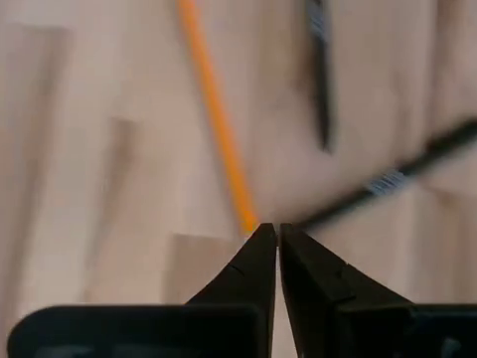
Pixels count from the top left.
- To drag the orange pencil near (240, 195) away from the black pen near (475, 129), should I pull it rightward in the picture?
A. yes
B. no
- B
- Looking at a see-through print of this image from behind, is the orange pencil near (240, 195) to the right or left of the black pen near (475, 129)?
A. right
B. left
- A
